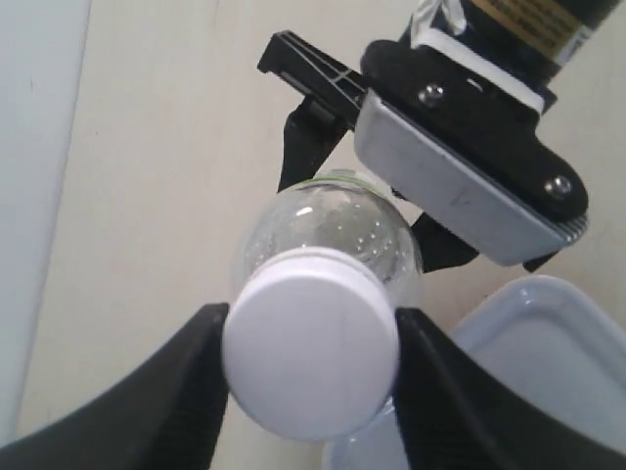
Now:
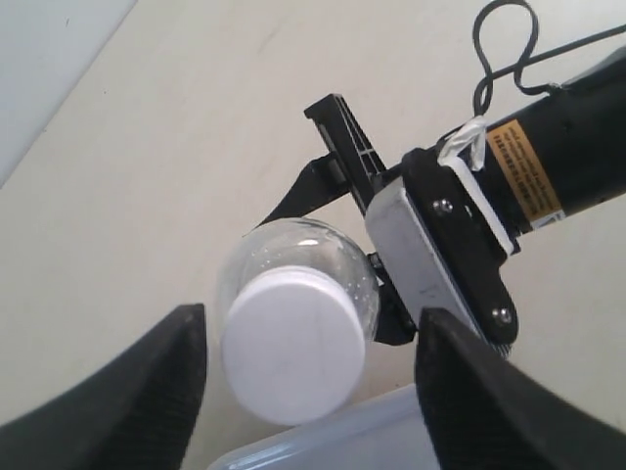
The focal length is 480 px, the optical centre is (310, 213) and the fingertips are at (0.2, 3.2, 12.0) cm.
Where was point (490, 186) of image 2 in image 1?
[484, 42]
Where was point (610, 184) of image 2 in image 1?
out of view
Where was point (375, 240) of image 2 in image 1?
[375, 170]
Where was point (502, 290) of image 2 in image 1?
[548, 155]
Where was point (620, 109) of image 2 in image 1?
out of view
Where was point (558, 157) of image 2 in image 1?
out of view
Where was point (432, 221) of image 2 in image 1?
[426, 117]
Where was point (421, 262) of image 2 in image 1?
[436, 170]
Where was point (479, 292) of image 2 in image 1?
[519, 172]
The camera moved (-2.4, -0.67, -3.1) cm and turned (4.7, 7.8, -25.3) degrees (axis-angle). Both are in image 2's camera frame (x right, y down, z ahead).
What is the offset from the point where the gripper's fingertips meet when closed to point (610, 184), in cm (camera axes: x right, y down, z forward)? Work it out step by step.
Same point in image 1: out of view, so can't triangulate
Depth ≈ 21.3 cm
Right of the camera ≈ 13.1 cm
Down from the camera ≈ -1.3 cm
Offset = (right, down, depth) - fingertips = (13.1, -1.3, 21.3) - (0.2, 3.2, 12.0) = (12.9, -4.5, 9.3) cm
Between the fingers? no
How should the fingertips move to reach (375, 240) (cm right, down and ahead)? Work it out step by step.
Same point in image 1: (375, 170)
Lens distortion: small
With the camera's turn undone = (375, 170) rotated by (-4.7, -7.8, 25.3) degrees = (315, 226)
Shift in x = 315 - 375 = -60 px
Pixels from centre = 315 - 310 = 5 px
Depth = (focal length * move right - pixels from centre * move ahead) / shift = (480 * (-2.4) - 5 * (-3.1)) / (-60) = (-1152 - (-15.5)) / (-60) = -1136.5 / (-60) = 18.9 cm
Right of the camera = (x - centre x) * depth / focal length = (375 - 310) * 18.9 / 480 = 2.6 cm
Down from the camera = (y - centre y) * depth / focal length = (240 - 213) * 18.9 / 480 = 1.1 cm
Offset = (right, down, depth) - fingertips = (2.6, 1.1, 18.9) - (0.2, 3.2, 12.0) = (2.4, -2.1, 6.9) cm
Between the fingers? no
